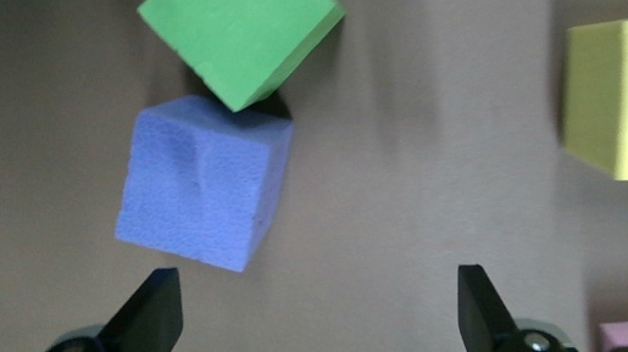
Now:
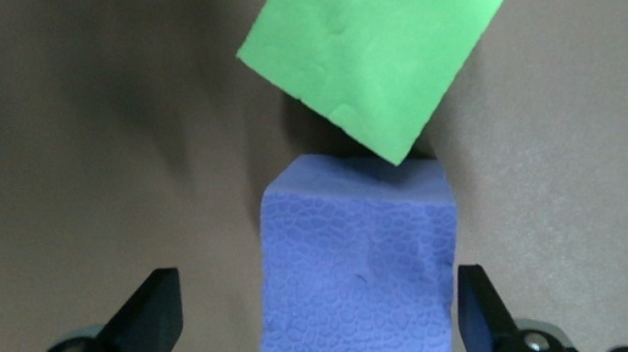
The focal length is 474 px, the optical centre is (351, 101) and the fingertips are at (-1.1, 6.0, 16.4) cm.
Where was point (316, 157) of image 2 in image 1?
[199, 99]
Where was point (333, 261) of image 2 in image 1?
[179, 170]
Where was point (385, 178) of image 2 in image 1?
[239, 122]
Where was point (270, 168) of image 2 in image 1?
[165, 101]
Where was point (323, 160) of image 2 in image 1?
[204, 102]
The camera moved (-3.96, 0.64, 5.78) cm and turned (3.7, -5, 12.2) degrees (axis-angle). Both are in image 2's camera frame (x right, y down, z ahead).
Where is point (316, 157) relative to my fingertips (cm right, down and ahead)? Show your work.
Same point in image 1: (199, 99)
Lens distortion: small
Corrected for the turn = (199, 99) rotated by (-3.7, 5, -12.2) degrees = (249, 156)
Parallax in x = 249 - 316 = -67 px
Pixels from centre = 249 - 351 = -102 px
Depth = (focal length * move right - pixels from centre * move ahead) / parallax = (474 * (-3.96) - (-102) * 5.78) / (-67) = (-1877.04 - (-589.56)) / (-67) = -1287.48 / (-67) = 19.2 cm
Right of the camera = (x - centre x) * depth / focal length = (316 - 351) * 19.2 / 474 = -1.4 cm
Down from the camera = (y - centre y) * depth / focal length = (157 - 101) * 19.2 / 474 = 2.3 cm
From the fingertips = (right, down, depth) - fingertips = (-1.4, 2.3, 19.2) - (-1.1, 6.0, 16.4) = (-0.3, -3.7, 2.8) cm
Is that point where the fingertips would close? no
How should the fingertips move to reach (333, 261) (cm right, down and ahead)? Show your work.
Same point in image 1: (179, 170)
Lens distortion: small
Corrected for the turn = (179, 170) rotated by (-3.7, 5, -12.2) degrees = (243, 229)
Parallax in x = 243 - 333 = -90 px
Pixels from centre = 243 - 351 = -108 px
Depth = (focal length * move right - pixels from centre * move ahead) / parallax = (474 * (-3.96) - (-108) * 5.78) / (-90) = (-1877.04 - (-624.24)) / (-90) = -1252.8 / (-90) = 13.9 cm
Right of the camera = (x - centre x) * depth / focal length = (333 - 351) * 13.9 / 474 = -0.5 cm
Down from the camera = (y - centre y) * depth / focal length = (261 - 101) * 13.9 / 474 = 4.7 cm
From the fingertips = (right, down, depth) - fingertips = (-0.5, 4.7, 13.9) - (-1.1, 6.0, 16.4) = (0.6, -1.3, -2.5) cm
Is that point where the fingertips would close? maybe
